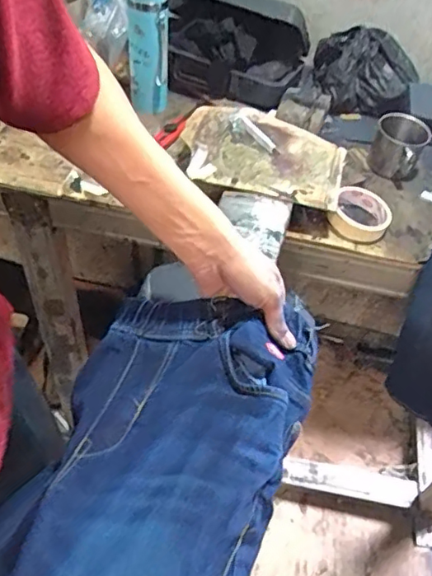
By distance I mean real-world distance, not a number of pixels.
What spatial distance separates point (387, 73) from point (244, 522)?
849 mm

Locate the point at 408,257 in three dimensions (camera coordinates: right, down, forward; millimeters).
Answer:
(274, -43, 783)

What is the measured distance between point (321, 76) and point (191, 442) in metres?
0.787

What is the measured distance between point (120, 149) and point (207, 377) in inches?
8.93

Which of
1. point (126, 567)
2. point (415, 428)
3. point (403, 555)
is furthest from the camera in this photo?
point (415, 428)

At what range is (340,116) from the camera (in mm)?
1015

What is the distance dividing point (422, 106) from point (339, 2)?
297 millimetres

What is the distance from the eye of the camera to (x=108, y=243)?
164.7 cm

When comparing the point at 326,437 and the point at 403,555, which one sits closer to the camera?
the point at 403,555

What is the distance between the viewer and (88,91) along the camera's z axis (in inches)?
17.94

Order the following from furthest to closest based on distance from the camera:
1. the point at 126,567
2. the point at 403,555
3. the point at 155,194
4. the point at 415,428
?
the point at 415,428 → the point at 403,555 → the point at 155,194 → the point at 126,567

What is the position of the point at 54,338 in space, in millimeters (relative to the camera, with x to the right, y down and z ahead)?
(-325, 102, 1132)

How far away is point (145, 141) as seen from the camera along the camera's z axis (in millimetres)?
515

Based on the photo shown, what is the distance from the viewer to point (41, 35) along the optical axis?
385 mm

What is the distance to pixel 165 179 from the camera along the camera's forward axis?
51.8cm

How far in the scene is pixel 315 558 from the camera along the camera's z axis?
1.319m

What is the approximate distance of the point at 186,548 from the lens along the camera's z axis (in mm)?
444

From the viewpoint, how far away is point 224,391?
1.719ft

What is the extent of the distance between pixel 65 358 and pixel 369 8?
3.087ft

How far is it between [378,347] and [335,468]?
1.323ft

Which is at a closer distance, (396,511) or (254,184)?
(254,184)

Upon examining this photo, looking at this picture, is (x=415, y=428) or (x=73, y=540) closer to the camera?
(x=73, y=540)

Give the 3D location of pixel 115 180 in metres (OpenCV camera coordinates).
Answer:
(-0.091, -0.097, 0.512)
